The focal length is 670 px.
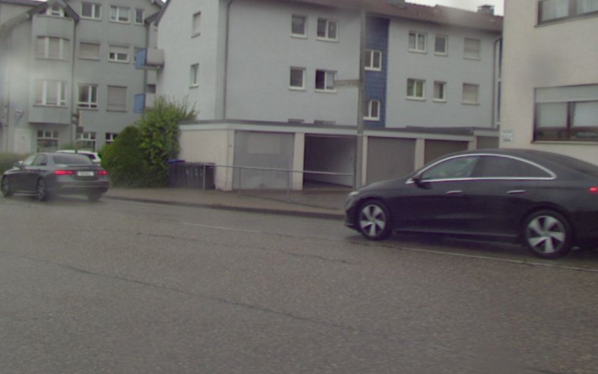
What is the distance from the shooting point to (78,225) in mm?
13360

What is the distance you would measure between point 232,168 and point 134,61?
22061 mm

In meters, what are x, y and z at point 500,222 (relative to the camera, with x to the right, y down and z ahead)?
(2.76, 0.46, 9.34)

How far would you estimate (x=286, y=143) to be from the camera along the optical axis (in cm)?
2412

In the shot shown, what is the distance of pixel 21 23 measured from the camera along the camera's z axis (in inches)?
1713

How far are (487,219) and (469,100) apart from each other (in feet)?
103

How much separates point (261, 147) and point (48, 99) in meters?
25.6

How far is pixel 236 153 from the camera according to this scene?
76.3ft

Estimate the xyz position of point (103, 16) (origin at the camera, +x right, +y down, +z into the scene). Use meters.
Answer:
(-13.73, -11.53, 46.22)

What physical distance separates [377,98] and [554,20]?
58.8 feet

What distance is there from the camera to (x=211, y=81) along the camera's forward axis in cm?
3239

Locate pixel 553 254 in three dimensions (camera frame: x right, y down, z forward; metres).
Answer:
(3.44, 0.88, 9.26)

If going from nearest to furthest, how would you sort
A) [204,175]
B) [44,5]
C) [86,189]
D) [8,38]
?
[86,189] → [204,175] → [44,5] → [8,38]

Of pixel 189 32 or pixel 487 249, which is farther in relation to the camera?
pixel 189 32

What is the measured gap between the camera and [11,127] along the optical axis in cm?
4403

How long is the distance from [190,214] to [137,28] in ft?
114

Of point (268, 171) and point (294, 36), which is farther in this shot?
point (294, 36)

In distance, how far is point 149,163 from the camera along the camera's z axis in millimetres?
27891

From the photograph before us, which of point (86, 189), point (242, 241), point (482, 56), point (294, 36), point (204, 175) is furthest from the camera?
point (482, 56)

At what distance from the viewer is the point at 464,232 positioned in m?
9.72

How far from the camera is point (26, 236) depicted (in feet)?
38.2

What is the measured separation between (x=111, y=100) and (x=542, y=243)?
42050 millimetres

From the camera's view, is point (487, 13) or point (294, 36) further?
point (487, 13)
